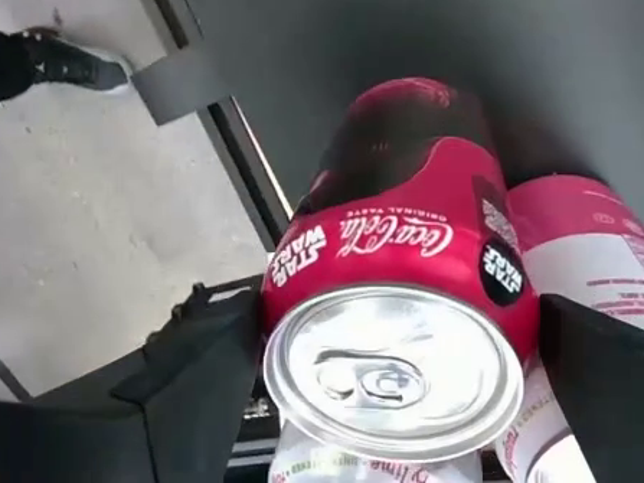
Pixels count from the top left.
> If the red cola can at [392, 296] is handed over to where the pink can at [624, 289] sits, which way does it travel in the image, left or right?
right
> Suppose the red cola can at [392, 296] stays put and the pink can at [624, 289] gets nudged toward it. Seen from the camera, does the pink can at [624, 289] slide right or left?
left
